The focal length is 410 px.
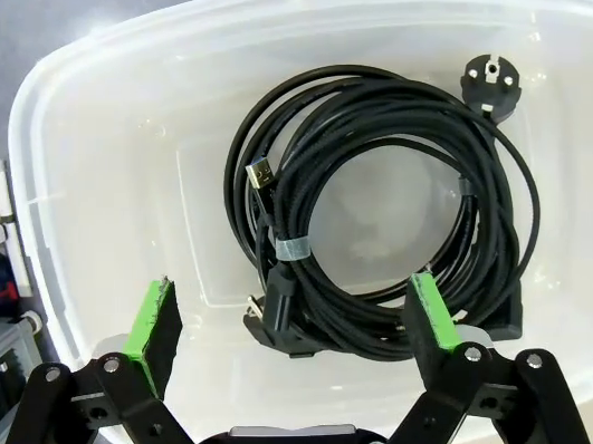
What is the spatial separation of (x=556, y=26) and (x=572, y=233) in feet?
0.49

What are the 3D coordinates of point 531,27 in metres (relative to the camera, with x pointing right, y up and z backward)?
(0.125, 0.103, -0.172)

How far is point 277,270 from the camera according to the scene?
20.7 centimetres

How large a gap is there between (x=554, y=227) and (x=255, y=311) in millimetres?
218

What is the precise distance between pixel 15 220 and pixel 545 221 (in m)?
1.46

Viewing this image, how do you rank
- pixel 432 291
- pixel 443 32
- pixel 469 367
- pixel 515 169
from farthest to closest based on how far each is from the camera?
1. pixel 515 169
2. pixel 443 32
3. pixel 432 291
4. pixel 469 367

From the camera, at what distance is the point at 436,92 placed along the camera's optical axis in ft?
0.66

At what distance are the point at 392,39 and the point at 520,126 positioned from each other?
0.11 m

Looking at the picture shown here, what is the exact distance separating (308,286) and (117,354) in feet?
0.39

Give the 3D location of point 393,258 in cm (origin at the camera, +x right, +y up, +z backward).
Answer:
(6.4, -2.4, -26.0)

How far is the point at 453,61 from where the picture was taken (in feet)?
0.72

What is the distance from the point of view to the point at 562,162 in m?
0.24

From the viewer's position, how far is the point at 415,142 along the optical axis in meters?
0.23

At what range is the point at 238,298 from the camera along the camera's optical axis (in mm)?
268

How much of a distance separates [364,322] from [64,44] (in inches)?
52.89

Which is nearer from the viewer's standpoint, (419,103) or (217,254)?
(419,103)

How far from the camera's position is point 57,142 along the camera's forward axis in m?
0.17

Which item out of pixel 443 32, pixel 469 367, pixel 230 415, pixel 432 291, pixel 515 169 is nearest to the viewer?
pixel 469 367

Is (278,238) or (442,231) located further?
(442,231)

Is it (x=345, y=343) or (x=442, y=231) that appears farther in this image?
(x=442, y=231)

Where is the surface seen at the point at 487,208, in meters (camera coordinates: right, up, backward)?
(0.108, 0.008, -0.212)

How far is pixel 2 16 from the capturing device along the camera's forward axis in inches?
41.90

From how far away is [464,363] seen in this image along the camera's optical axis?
9.5 cm
